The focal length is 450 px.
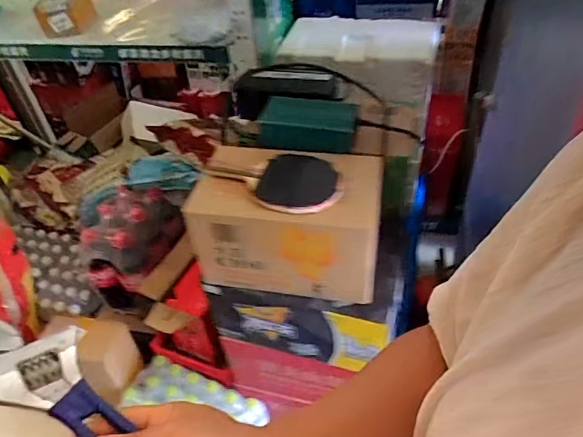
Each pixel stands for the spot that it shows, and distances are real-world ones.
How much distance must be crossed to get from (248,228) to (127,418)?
0.47 metres

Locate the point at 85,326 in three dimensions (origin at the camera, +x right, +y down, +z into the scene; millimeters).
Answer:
(-587, 308, 1282)

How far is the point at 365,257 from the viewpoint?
0.78 metres

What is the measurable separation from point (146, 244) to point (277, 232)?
0.73 m

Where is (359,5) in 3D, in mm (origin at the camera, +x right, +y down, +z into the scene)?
(242, -764, 1610)

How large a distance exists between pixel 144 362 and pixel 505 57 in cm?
133.4

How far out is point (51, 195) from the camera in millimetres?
1834

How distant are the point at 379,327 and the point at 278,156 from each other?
1.226ft

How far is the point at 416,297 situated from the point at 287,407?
1.568 ft

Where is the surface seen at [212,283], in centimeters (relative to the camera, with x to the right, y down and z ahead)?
(-16.1, 13.3, 91.7)

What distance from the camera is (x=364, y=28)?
4.343ft

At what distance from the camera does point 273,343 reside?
39.22 inches

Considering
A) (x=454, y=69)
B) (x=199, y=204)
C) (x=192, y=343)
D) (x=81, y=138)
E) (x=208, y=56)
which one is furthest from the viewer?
(x=81, y=138)

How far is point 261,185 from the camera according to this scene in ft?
2.69

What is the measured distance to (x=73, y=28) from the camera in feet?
4.28

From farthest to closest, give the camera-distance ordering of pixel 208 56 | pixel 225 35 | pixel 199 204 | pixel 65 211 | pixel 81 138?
pixel 81 138
pixel 65 211
pixel 208 56
pixel 225 35
pixel 199 204

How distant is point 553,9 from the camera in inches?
43.90

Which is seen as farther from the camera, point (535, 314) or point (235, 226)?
point (235, 226)

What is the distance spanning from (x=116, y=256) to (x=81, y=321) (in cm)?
20.7

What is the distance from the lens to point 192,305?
119.2 cm

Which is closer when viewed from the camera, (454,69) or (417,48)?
(417,48)

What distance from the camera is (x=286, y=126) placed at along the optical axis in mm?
862

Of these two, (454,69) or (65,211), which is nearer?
(454,69)
